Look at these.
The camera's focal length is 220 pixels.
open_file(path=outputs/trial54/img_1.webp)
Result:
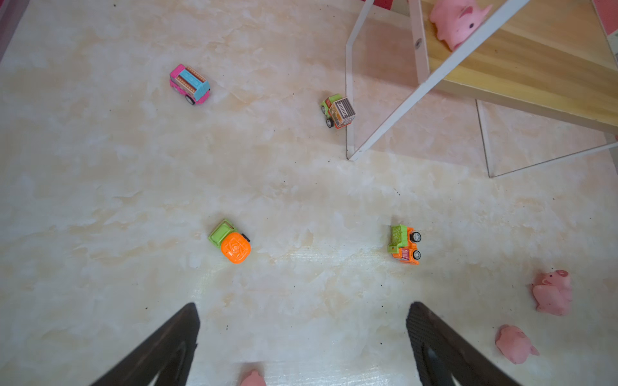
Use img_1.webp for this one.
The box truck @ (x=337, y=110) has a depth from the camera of 30 centimetres.
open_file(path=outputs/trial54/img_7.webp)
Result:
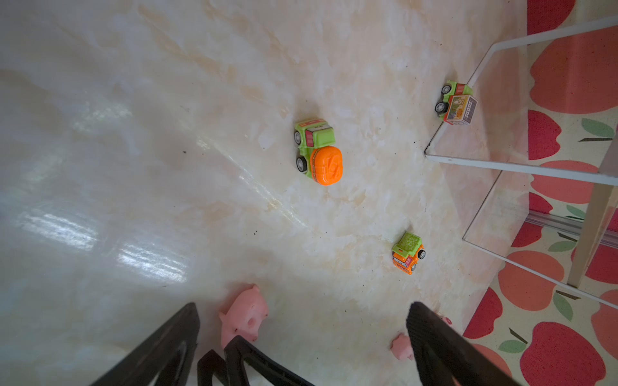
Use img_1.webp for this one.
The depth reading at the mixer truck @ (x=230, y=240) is 23 centimetres.
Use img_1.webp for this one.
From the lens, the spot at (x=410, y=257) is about 29 centimetres away.
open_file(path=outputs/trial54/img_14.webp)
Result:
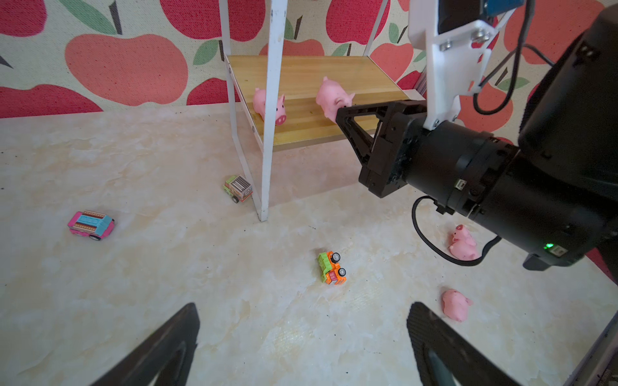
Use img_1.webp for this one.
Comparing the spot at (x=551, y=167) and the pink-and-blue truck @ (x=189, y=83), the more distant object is the spot at (x=551, y=167).
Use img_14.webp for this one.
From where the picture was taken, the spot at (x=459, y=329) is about 34 centimetres away.
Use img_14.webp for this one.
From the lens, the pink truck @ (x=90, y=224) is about 29 centimetres away.
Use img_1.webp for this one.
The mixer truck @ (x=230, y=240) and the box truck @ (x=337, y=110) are 21 centimetres apart.
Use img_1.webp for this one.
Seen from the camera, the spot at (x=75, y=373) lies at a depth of 20 centimetres.
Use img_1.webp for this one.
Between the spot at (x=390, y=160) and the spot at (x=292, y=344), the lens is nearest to the spot at (x=292, y=344).
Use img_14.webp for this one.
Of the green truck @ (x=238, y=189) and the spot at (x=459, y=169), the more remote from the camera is the green truck @ (x=238, y=189).
